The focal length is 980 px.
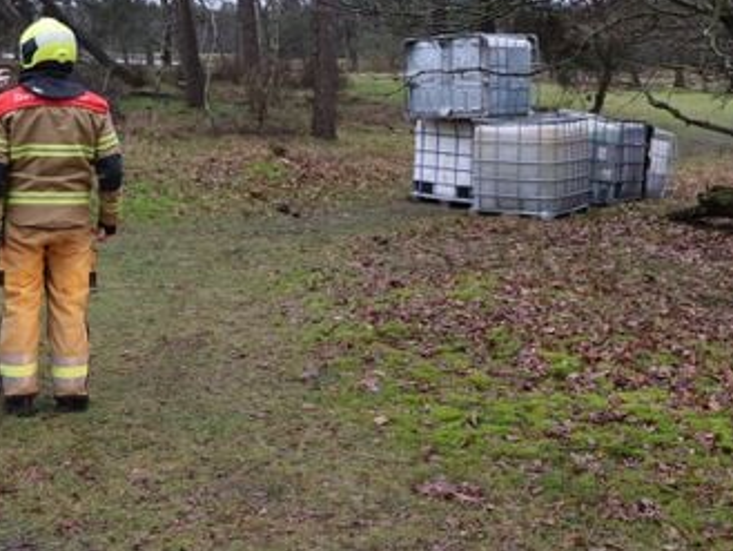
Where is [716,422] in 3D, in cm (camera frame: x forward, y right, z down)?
(566, 187, 77)

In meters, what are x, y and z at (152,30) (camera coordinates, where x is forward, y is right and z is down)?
(41.43, -9.38, -10.72)

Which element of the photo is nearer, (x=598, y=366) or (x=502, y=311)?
(x=598, y=366)

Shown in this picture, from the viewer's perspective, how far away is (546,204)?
1242cm

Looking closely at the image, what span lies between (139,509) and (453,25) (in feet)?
22.0

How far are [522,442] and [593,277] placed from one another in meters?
4.20

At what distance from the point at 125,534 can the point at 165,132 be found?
14815 millimetres

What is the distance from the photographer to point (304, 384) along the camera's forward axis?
5.98 metres

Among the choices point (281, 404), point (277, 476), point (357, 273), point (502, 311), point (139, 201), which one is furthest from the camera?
point (139, 201)

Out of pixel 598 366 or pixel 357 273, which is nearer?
pixel 598 366

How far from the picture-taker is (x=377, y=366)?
6361mm

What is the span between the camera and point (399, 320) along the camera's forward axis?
7401 mm

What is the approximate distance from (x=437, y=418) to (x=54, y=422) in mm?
2044

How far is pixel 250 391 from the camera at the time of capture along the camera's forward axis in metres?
5.80

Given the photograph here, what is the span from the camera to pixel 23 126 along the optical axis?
4830 millimetres

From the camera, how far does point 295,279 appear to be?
8886mm

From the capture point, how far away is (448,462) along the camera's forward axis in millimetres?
4962

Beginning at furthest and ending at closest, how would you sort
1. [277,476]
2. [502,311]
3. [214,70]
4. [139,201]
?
[214,70]
[139,201]
[502,311]
[277,476]

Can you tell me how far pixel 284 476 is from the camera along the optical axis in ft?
15.3

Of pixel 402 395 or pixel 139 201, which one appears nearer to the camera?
pixel 402 395

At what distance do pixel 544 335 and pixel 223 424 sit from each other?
9.25 feet

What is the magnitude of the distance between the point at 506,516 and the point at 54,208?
104 inches

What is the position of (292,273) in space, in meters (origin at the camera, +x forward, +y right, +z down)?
(9.17, -0.70, -0.03)
